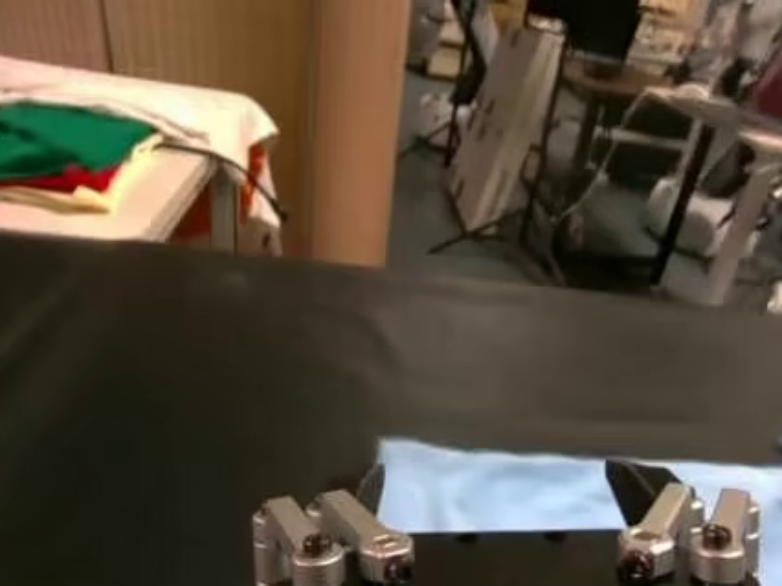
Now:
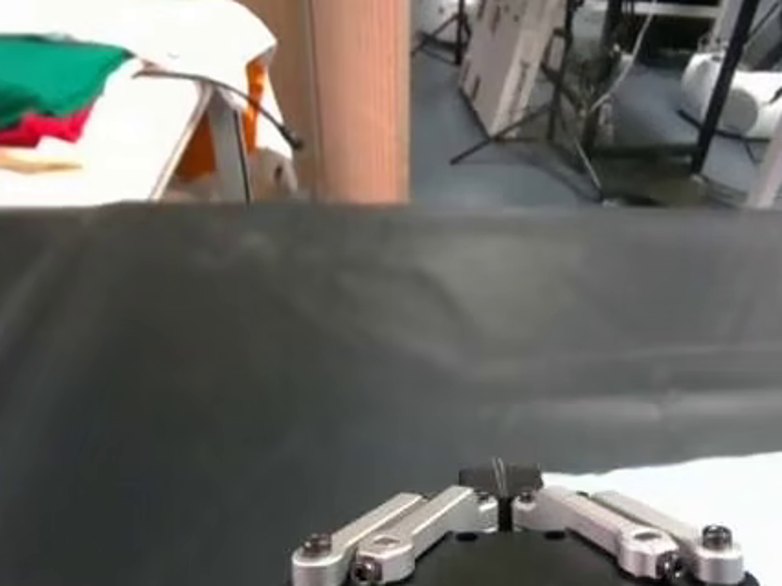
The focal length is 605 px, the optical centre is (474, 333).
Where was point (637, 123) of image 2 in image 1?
[606, 235]
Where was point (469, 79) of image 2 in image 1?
[454, 180]
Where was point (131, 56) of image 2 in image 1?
[155, 131]
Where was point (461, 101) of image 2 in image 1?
[446, 199]
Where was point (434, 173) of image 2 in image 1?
[411, 259]
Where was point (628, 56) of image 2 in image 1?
[602, 174]
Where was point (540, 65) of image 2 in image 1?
[518, 174]
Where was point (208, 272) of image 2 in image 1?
[196, 298]
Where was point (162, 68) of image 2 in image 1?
[179, 144]
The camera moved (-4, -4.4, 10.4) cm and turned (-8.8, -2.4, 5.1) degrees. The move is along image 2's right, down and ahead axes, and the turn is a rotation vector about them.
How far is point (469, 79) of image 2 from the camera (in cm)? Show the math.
Match in image 1: (454, 180)
Lens distortion: small
Without the rotation = (454, 180) rotated by (8.8, 2.4, -5.1) degrees = (460, 78)
Parallax in x = 460 - 469 = -9 px, too small to triangulate
Depth by eye ≈ 276.0 cm
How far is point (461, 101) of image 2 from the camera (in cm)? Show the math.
Match in image 1: (446, 199)
Lens distortion: small
Without the rotation = (446, 199) rotated by (8.8, 2.4, -5.1) degrees = (454, 100)
Parallax in x = 454 - 461 = -7 px, too small to triangulate
Depth by eye ≈ 275.4 cm
